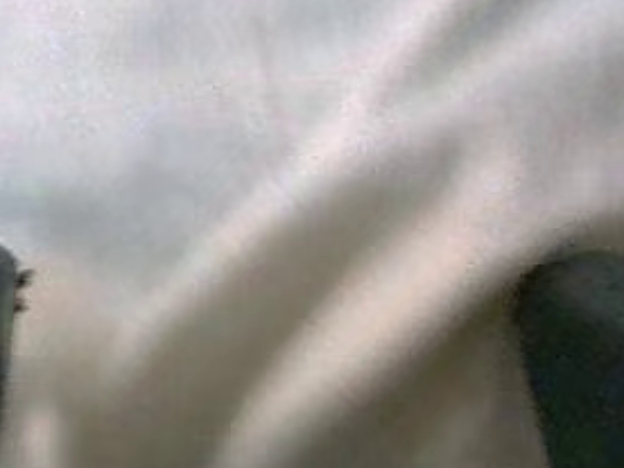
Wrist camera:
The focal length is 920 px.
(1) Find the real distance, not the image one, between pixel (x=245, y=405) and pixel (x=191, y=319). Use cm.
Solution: roughly 1.1 cm
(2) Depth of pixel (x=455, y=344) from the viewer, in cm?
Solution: roughly 9.9 cm
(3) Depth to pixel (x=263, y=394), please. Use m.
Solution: roughly 0.102 m
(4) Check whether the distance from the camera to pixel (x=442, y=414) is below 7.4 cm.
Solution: no
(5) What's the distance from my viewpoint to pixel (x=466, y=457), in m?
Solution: roughly 0.100 m
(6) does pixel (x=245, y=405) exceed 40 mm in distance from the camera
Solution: yes
